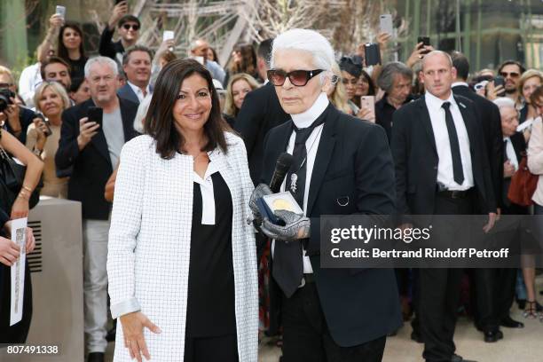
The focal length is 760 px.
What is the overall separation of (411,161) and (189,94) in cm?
303

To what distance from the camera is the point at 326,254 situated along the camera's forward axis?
300 cm

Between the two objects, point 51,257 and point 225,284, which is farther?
point 51,257

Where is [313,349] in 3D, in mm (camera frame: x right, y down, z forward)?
(174, 696, 3164)

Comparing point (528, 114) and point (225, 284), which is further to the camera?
point (528, 114)

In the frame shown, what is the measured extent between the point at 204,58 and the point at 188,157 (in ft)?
22.0

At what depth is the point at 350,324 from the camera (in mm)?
3016

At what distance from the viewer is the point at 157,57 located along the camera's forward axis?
8.66m

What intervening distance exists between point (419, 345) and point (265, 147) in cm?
360

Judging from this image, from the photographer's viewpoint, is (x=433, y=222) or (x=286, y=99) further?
(x=433, y=222)

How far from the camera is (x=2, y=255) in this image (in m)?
3.95

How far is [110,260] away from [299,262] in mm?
749

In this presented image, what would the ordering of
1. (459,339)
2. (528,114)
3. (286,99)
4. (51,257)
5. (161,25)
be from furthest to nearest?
(161,25) → (528,114) → (459,339) → (51,257) → (286,99)

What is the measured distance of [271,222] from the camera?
2.81m

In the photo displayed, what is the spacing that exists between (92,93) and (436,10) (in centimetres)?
902

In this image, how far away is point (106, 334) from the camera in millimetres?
6270

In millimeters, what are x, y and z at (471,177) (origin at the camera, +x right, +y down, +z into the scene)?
(1506, -23, 5758)

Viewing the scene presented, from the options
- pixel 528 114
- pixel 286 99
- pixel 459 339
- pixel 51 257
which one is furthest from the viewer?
pixel 528 114

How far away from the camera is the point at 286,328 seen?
322 centimetres

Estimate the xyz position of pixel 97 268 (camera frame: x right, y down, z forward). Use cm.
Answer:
(-134, 67, 589)

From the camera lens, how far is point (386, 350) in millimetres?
6270

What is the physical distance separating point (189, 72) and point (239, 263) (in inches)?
32.0

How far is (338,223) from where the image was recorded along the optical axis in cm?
300
